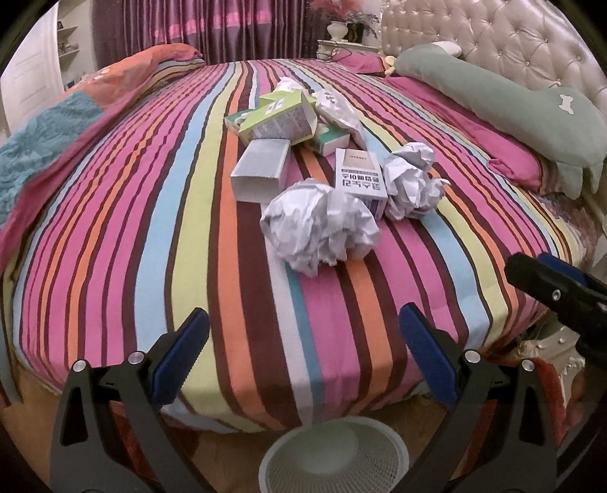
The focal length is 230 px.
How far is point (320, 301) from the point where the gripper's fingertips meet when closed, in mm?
36

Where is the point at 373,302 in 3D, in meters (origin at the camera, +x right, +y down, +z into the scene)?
(0.052, 0.042, 0.165)

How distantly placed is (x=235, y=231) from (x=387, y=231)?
0.138 metres

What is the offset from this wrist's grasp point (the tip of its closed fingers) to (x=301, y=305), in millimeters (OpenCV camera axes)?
(-1, 6, 32)

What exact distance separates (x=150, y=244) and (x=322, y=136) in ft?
0.767

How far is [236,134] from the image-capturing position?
0.316m

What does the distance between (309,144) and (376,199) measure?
14.0 cm

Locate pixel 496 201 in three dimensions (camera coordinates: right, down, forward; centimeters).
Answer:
(29.4, -6.9, 26.1)

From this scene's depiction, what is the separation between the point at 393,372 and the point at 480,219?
21.9cm

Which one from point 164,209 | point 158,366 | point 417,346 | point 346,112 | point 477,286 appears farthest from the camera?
point 346,112

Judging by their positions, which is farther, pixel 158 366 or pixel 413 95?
pixel 413 95

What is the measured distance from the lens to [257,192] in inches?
8.41

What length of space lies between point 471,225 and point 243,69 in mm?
1063

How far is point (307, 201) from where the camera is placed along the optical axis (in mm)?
140

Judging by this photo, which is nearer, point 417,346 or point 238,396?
point 417,346

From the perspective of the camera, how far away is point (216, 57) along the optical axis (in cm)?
182.5

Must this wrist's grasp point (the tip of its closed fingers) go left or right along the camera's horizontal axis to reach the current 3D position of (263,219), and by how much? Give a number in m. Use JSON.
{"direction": "left", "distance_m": 0.026}

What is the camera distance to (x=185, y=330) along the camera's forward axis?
0.085m

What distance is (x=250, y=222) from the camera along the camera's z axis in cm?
20.5

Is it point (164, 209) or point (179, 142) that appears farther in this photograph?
point (179, 142)

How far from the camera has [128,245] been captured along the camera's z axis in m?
0.182

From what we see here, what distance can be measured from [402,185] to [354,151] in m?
0.080

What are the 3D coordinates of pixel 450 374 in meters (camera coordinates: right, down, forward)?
(0.050, 0.043, 0.058)

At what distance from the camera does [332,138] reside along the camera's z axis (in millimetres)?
274

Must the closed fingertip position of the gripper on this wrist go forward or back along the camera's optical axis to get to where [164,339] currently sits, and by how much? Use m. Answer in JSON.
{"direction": "back", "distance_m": 0.055}

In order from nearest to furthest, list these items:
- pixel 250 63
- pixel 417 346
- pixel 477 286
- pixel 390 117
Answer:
1. pixel 417 346
2. pixel 477 286
3. pixel 390 117
4. pixel 250 63

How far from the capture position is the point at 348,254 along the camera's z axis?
177 millimetres
